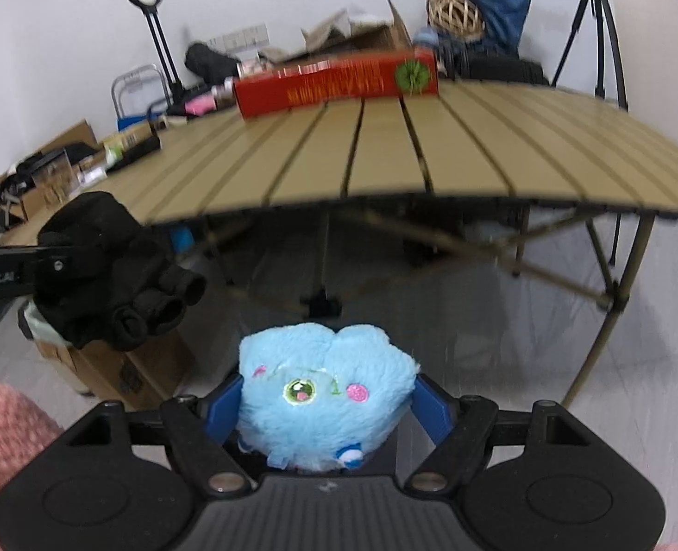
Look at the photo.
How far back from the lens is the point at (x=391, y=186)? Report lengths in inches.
9.1 in.

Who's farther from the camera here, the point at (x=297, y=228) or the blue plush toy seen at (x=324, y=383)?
The point at (x=297, y=228).

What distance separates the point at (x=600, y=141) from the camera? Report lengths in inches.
11.5 in.

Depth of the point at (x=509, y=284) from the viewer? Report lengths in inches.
32.6 in.

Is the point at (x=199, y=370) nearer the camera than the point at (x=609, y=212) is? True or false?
False.

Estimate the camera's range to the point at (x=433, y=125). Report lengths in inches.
13.7 in.

